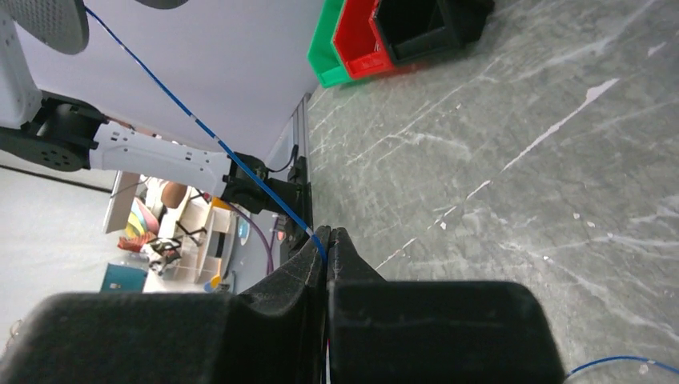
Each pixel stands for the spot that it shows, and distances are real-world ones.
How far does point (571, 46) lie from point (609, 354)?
0.736 ft

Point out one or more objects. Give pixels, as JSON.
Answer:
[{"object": "blue cable", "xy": [200, 127]}]

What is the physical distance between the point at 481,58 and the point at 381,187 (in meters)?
0.189

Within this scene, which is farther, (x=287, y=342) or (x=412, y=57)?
(x=412, y=57)

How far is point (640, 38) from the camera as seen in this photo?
0.763 ft

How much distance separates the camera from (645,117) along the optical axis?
0.217 m

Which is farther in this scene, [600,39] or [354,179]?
[354,179]

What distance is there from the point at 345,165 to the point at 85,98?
0.664 m

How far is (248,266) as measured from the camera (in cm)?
85.8

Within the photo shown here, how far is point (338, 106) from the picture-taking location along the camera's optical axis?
656 mm

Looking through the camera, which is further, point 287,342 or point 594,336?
point 594,336

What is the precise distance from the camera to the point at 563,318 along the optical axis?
22.5 cm

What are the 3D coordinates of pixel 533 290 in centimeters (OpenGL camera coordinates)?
(13.4, -7.1, -24.7)

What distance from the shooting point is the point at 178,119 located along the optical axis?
0.858m

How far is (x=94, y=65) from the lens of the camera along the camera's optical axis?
733 millimetres

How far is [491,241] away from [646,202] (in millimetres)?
108

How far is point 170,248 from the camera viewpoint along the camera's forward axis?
2701mm

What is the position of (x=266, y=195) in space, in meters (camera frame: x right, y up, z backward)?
(-0.139, -0.009, -0.608)
